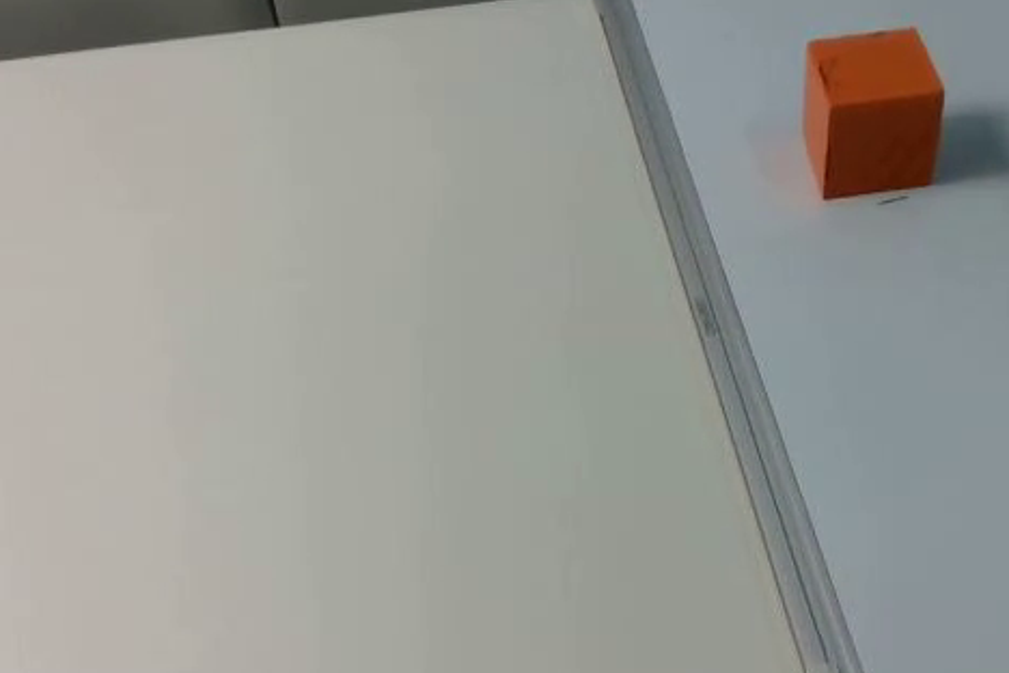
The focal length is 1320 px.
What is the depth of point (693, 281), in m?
0.58
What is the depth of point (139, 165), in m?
0.67
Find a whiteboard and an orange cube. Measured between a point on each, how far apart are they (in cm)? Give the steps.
Whiteboard: pixel (994, 352), depth: about 53.4 cm
Orange cube: pixel (876, 93), depth: about 56.5 cm
Offset in the image plane: about 11.9 cm
Depth offset = 56.5 - 53.4 = 3.1 cm
Distance = sqrt(offset in the image plane^2 + depth offset^2) = sqrt(11.9^2 + 3.1^2) = 12.3 cm
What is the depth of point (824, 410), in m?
0.52
